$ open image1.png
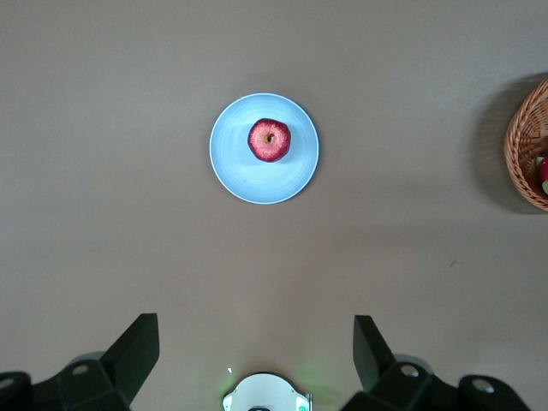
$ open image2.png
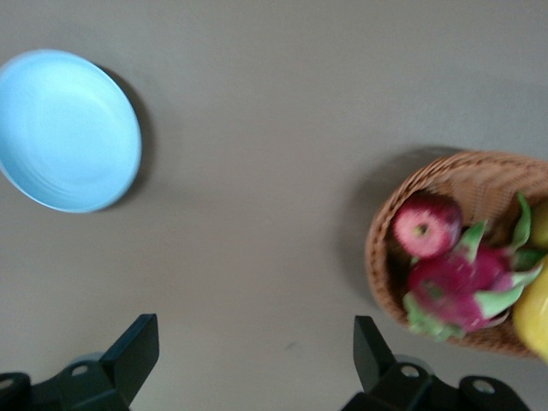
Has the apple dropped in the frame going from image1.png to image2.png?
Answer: yes
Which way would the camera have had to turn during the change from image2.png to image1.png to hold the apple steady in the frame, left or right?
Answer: left
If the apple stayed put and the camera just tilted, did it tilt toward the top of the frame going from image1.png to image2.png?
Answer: yes
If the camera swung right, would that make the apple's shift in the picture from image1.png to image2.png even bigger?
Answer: no
